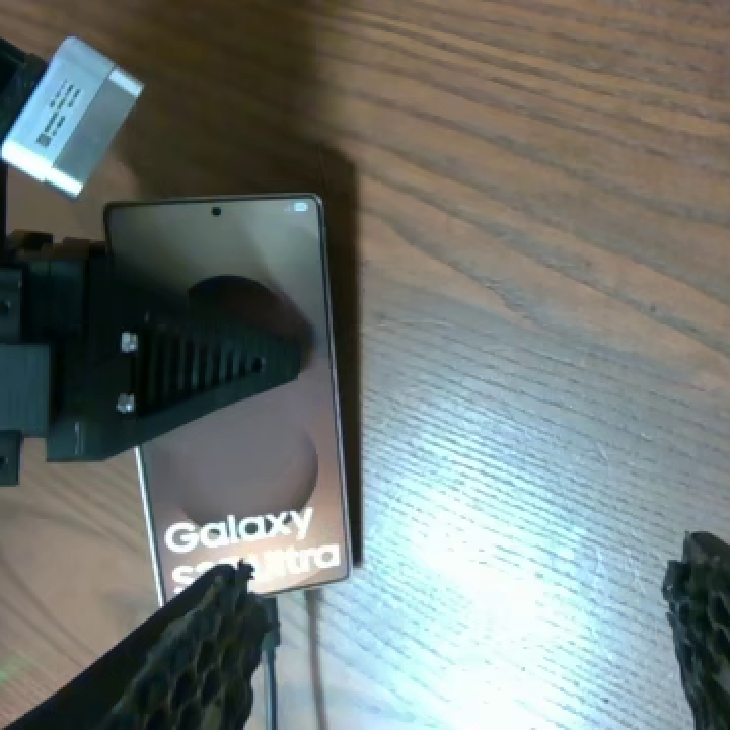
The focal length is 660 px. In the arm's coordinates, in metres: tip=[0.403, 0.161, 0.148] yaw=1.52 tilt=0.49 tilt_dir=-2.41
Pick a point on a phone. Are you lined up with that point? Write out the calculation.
Phone: pixel (240, 475)
Going straight down, the gripper lands at: (593, 424)
Gap right in the picture ≈ -0.134 m
Gap up in the picture ≈ -0.025 m
Picture right, in the arm's axes = (cos(yaw), sin(yaw)) = (cos(1.52), sin(1.52)) = (0.051, 0.999)
Picture up, in the arm's axes = (-sin(yaw), cos(yaw)) = (-0.999, 0.051)
Move = gap right × picture right + gap up × picture up = -0.134 × (0.051, 0.999) + (-0.025) × (-0.999, 0.051) = (0.018, -0.135) m
Goal = tip + move = (0.403, 0.161) + (0.018, -0.135) = (0.421, 0.026) m
Length of the move = √(0.018² + (-0.135)²) = 0.136 m
Lined up (within 0.02 m)? 0.136 ≥ 0.02, so no
